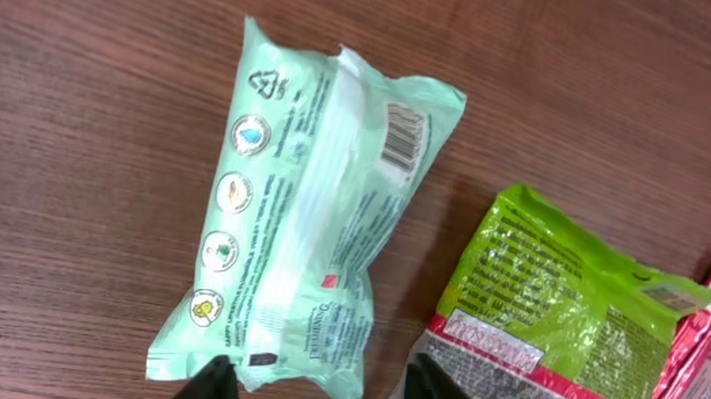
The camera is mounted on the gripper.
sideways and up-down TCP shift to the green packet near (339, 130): Right by 0.006 m; up by 0.038 m
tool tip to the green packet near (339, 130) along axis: 0.063 m
